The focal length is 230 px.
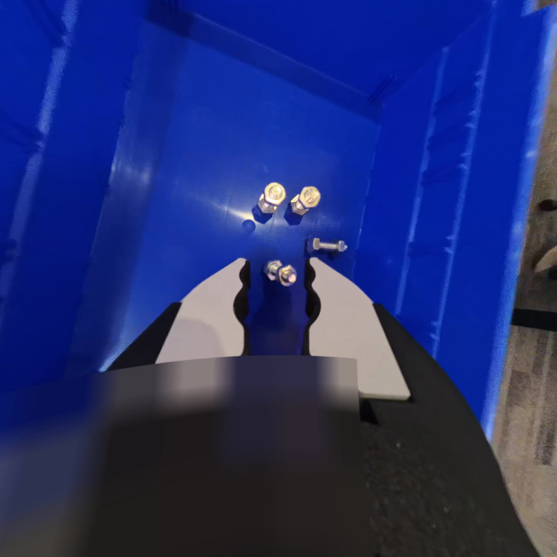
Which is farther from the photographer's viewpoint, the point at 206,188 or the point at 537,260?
the point at 537,260

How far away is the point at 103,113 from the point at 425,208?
0.644 ft

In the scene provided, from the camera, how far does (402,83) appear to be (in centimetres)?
18.2

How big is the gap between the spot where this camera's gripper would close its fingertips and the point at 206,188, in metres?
0.08

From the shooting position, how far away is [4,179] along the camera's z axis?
89 millimetres

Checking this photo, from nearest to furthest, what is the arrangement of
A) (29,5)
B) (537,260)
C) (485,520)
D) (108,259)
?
(485,520) < (29,5) < (108,259) < (537,260)

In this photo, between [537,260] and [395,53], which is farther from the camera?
[537,260]

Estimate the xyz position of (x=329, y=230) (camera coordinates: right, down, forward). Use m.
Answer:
(0.041, -0.039, 0.189)

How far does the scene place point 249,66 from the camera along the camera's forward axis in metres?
0.17

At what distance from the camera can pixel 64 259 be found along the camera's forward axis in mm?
124

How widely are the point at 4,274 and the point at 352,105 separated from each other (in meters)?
0.24

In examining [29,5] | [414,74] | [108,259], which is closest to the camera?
[29,5]

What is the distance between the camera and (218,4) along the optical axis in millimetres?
150

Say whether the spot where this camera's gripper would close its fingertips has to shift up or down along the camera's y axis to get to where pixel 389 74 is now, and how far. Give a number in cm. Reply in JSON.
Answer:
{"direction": "up", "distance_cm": 14.4}

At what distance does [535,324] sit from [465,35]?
4.717 feet

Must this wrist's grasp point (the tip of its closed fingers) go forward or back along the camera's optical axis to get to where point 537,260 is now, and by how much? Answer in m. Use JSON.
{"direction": "forward", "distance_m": 1.163}

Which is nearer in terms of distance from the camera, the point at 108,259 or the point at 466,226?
the point at 466,226

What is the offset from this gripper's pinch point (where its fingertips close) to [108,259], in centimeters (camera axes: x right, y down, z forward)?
(-10.7, -0.3, 0.5)

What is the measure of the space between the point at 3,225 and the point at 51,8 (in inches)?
3.50

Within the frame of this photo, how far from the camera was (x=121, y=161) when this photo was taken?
0.15 metres

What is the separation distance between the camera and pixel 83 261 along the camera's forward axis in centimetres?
13.9

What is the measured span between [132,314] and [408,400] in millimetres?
159

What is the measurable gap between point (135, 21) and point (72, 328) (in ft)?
0.62

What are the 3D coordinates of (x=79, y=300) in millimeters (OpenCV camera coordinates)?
(-121, 13, 142)

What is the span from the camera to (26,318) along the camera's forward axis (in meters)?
0.11

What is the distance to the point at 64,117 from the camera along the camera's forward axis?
0.354 feet

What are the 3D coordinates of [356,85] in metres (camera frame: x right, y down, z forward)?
(0.063, -0.156, 0.189)
